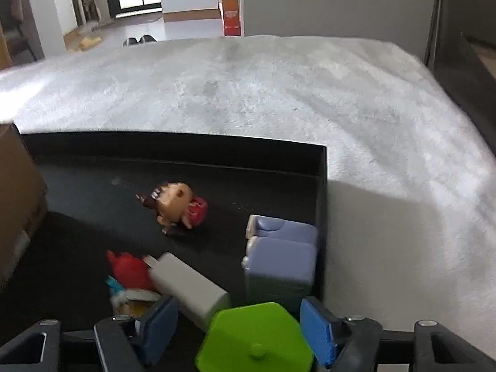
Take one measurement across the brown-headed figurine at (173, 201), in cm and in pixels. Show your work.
Real span ≈ 4.2 cm
Opposite edges: (160, 185), (193, 227)
Span in the image = √((193 − 160)² + (227 − 185)²) = 53 px
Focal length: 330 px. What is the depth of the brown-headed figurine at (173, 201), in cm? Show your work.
Depth = focal length × real span ÷ span in the image = 330 × 4.2 ÷ 53 = 26.2 cm
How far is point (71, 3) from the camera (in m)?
2.395
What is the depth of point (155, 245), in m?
0.255
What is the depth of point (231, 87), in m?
0.454
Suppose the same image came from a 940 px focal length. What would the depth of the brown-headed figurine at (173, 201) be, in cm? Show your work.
Depth = focal length × real span ÷ span in the image = 940 × 4.2 ÷ 53 = 74.5 cm
